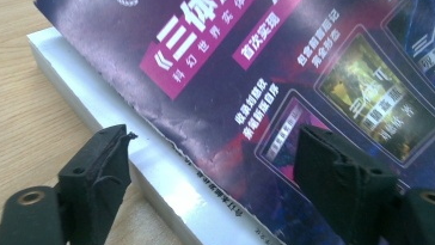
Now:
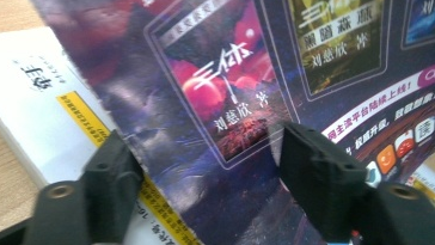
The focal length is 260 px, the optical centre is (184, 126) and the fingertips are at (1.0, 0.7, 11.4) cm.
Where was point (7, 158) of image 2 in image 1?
[77, 122]
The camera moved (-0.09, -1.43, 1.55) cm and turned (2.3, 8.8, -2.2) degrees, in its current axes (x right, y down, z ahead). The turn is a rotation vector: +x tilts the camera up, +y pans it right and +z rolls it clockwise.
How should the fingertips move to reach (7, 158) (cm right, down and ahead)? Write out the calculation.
Same point in image 1: (77, 122)
Lens distortion: small
Corrected for the turn = (77, 122) rotated by (-2.3, -8.8, 2.2) degrees = (27, 127)
Parallax in y = 127 − 158 = -31 px
Pixels from centre = 127 − 126 = 1 px
Depth = (focal length × move down − pixels from centre × move ahead) ÷ parallax = (260 × (-1.43) − 1 × 1.55) ÷ (-31) = (-371.8 − 1.55) ÷ (-31) = -373.35 ÷ (-31) = 12.0 cm
Right of the camera = (x − centre x) × depth ÷ focal length = (7 − 184) × 12.0 ÷ 260 = -8.2 cm
Down from the camera = (y − centre y) × depth ÷ focal length = (158 − 126) × 12.0 ÷ 260 = 1.5 cm
Offset = (right, down, depth) − fingertips = (-8.2, 1.5, 12.0) − (1.0, 0.7, 11.4) = (-9.2, 0.8, 0.6) cm
Between the fingers? no
